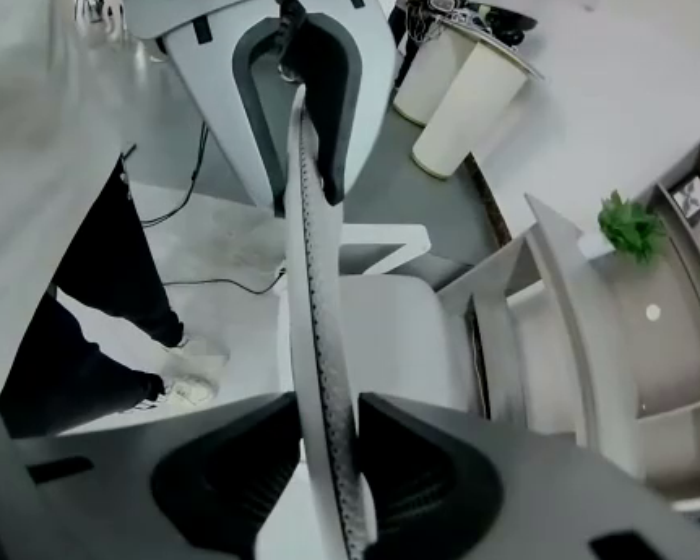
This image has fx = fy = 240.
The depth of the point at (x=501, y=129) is 1348 mm.
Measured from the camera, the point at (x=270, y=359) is 885 mm away.
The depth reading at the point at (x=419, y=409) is 81 mm.
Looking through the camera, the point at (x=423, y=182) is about 1334 mm away.
